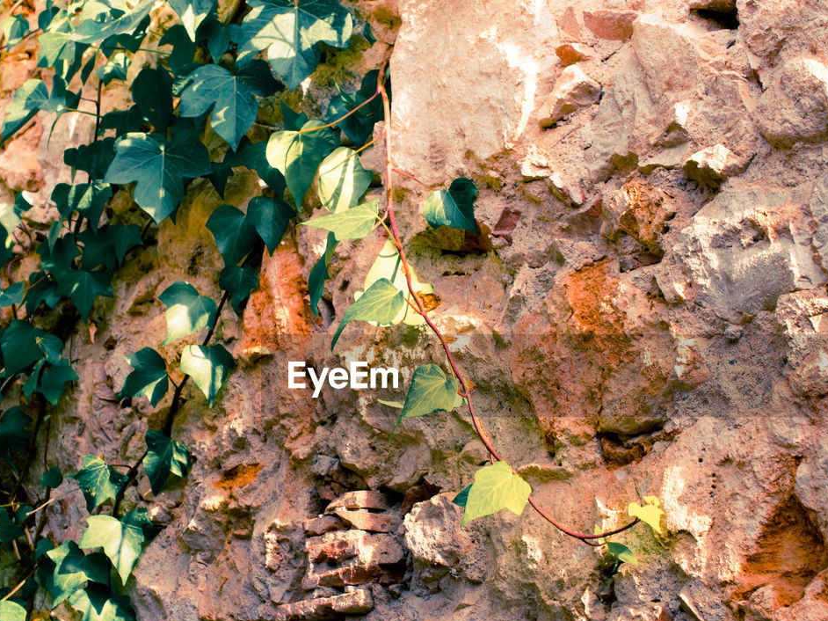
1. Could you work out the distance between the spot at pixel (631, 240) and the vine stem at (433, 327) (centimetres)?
14.3cm
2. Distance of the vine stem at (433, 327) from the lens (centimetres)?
73.0cm
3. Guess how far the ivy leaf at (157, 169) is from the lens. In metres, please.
0.873m
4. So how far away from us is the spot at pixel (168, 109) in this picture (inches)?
35.9in
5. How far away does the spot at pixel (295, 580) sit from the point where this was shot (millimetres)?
829mm
